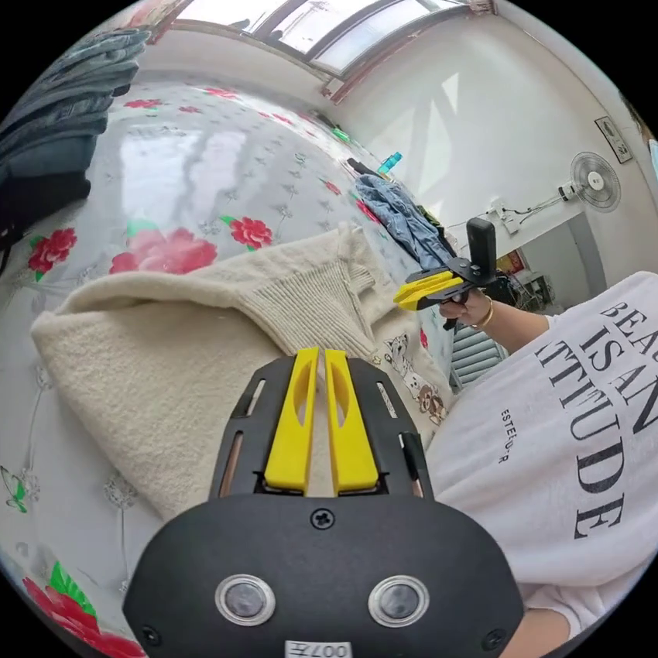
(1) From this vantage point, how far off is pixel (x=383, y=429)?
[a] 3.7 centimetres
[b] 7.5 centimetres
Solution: b
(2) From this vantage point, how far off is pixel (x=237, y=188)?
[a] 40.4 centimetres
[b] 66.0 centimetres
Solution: a
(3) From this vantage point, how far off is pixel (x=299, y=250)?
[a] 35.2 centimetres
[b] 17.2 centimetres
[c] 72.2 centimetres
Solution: a
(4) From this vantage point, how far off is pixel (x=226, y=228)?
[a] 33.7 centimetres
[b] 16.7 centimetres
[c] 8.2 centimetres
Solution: a
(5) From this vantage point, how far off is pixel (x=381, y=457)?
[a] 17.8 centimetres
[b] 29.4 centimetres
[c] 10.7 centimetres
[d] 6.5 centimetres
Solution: d
